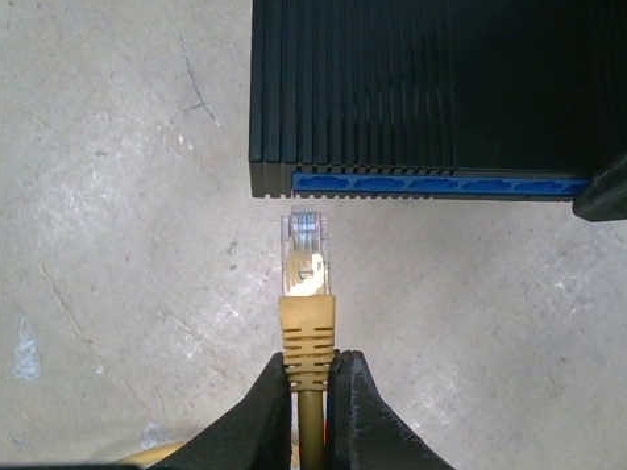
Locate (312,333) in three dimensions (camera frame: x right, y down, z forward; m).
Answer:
(0.000, 0.023, 0.129)

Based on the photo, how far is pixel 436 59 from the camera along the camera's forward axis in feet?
0.472

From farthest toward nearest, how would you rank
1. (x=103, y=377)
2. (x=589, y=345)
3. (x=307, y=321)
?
(x=103, y=377), (x=589, y=345), (x=307, y=321)

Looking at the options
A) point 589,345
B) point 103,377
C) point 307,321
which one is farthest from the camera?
point 103,377

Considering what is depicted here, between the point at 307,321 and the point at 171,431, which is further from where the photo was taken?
the point at 171,431

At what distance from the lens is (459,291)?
243mm

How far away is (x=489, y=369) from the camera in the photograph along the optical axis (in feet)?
0.806

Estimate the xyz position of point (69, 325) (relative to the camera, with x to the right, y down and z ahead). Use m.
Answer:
(-0.110, 0.041, 0.261)

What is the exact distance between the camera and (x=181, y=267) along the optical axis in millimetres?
253

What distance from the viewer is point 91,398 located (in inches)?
10.39

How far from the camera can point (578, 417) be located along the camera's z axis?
0.244m

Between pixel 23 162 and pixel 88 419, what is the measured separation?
119mm

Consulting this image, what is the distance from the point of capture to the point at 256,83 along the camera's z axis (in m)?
0.141

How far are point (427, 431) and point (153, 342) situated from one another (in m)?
0.131

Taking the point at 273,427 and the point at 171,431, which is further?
the point at 171,431

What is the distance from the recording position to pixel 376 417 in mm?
99

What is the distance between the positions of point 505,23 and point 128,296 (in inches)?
7.52

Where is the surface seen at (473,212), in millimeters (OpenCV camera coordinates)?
(69, -9, 239)

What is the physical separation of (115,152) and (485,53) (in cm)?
16.7

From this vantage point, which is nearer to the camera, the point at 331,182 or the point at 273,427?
the point at 273,427

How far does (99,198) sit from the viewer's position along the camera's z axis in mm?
253

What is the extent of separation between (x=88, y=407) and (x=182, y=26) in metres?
0.174

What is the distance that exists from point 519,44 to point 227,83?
13.3 cm
